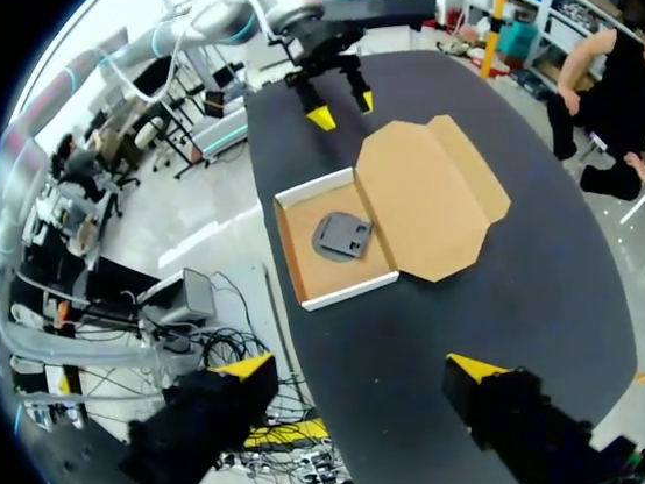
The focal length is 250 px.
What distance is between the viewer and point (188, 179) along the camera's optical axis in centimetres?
177.4

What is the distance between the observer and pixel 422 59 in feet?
1.927

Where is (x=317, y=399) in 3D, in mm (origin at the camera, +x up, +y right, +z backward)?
(-236, -15, -313)

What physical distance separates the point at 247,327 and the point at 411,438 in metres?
0.949

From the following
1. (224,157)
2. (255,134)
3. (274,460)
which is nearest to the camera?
(255,134)

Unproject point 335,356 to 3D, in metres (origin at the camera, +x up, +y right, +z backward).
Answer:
(-0.168, 0.016, -0.332)

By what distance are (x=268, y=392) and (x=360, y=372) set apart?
26.8 cm

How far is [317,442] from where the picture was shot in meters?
0.869

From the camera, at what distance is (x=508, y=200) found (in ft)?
0.787

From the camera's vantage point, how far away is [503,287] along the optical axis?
305mm

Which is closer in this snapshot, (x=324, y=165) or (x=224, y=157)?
(x=324, y=165)

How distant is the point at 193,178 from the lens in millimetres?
1754

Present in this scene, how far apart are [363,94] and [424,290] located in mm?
325

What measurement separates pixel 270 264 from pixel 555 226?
3.971ft

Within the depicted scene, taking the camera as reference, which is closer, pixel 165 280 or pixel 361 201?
pixel 361 201

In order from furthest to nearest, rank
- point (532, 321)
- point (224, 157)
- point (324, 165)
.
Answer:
point (224, 157)
point (324, 165)
point (532, 321)

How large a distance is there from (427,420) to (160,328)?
123.1 centimetres

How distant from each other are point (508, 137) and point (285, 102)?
57.8 cm

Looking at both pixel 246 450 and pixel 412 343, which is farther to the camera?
pixel 246 450

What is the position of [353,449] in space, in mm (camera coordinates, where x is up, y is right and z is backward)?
(-313, 34, -268)

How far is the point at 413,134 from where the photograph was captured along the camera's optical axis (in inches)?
13.42

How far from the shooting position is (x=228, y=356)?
1.006 m

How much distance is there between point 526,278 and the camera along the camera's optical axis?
299 millimetres
